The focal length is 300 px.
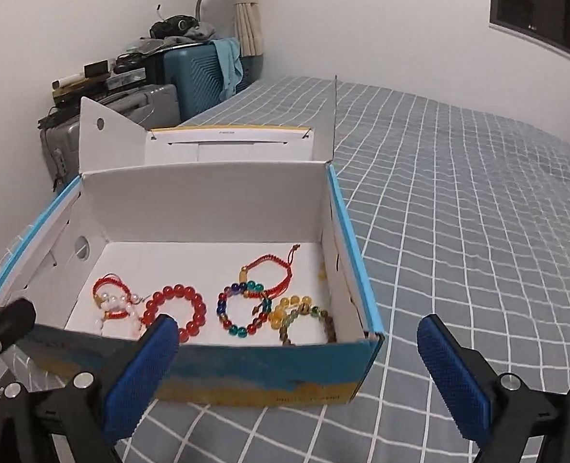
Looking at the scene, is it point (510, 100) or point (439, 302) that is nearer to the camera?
point (439, 302)

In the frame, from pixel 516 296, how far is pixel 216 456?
39.9cm

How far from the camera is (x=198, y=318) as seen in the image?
11.56 inches

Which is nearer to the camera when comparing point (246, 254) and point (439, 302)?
point (439, 302)

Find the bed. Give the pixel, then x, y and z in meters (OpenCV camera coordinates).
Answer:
[486,221], at (0.369, -0.019, 0.457)

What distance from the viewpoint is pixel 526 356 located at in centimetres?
22.9

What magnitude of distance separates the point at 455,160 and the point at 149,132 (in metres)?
0.737

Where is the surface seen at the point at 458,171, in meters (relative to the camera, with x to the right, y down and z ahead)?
(0.419, -0.147, 0.621)

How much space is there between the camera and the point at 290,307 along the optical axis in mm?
315

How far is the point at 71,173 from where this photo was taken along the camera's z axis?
65.2 cm

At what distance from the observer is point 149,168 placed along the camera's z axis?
33.0cm

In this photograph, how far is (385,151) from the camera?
2.293 feet

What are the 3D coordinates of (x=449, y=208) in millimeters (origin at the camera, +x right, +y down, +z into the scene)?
(301, -43, 485)

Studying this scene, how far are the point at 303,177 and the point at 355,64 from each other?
0.997 meters

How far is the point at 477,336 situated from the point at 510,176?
59.9 centimetres

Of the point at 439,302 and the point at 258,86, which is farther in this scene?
the point at 258,86

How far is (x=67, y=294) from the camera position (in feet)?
0.962

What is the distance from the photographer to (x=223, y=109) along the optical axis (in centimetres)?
96.1
